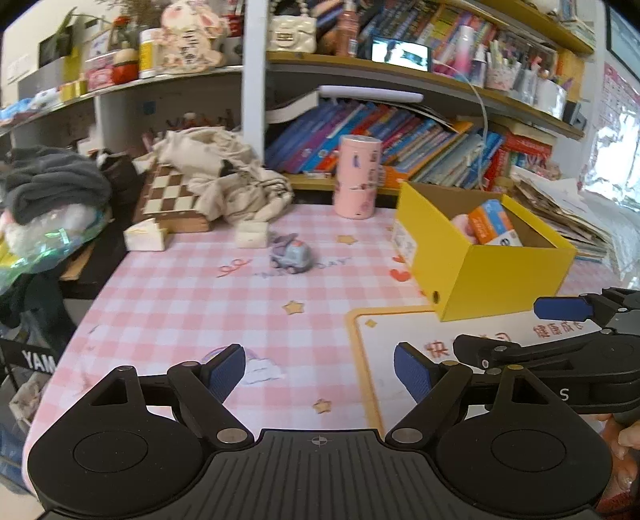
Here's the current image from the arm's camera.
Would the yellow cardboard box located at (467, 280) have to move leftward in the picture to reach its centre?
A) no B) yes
B)
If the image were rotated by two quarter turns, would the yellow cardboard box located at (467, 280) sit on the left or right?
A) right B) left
B)
